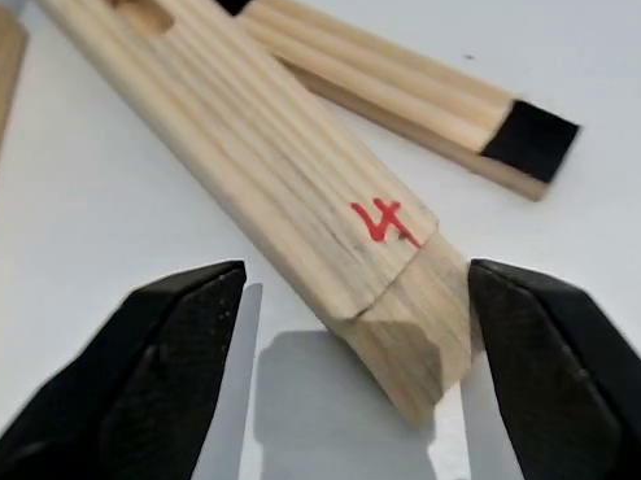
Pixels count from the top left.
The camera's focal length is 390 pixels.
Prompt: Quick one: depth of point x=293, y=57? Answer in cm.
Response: about 13.5 cm

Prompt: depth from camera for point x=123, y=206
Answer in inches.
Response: about 5.1 in

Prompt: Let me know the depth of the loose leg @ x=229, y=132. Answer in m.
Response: about 0.113 m

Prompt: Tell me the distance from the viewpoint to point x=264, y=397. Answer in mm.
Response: about 101 mm

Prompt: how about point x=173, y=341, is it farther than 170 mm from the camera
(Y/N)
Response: N

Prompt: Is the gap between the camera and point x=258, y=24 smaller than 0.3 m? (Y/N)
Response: Y

